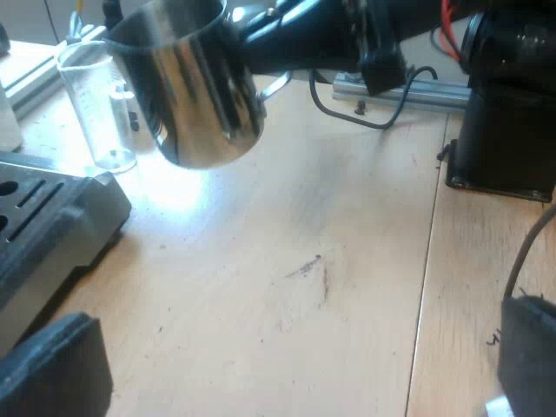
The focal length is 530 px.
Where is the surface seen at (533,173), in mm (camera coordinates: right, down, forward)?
(218, -42, 466)

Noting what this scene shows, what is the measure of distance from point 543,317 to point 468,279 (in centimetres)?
32.9

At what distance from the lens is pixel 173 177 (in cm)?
51.3

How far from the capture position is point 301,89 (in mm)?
644

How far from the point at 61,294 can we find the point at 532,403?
1.213ft

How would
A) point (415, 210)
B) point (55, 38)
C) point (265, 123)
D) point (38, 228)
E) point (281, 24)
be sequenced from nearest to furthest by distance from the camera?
point (281, 24) → point (38, 228) → point (415, 210) → point (265, 123) → point (55, 38)

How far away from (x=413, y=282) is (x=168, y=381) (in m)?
0.196

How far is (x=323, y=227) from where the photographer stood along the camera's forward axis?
459mm

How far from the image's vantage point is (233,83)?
34.0 cm

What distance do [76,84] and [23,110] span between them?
18.2 centimetres

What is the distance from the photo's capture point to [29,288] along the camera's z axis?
348 mm

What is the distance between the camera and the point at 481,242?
0.445 meters

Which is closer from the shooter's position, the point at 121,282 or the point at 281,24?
the point at 281,24

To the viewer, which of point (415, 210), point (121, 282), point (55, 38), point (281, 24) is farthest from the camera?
point (55, 38)

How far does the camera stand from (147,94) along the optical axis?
33.5 cm

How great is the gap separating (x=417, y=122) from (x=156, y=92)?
34.4 centimetres

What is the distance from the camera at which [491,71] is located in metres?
0.398

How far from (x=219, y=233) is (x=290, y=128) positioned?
182 mm

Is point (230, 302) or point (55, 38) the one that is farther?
point (55, 38)

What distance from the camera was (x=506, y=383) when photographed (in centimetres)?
11.6

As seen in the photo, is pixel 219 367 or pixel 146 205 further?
pixel 146 205

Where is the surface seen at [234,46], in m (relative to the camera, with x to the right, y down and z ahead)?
(-0.032, -0.112, 0.338)

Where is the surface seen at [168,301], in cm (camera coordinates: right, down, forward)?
(-8.7, 6.0, 39.8)
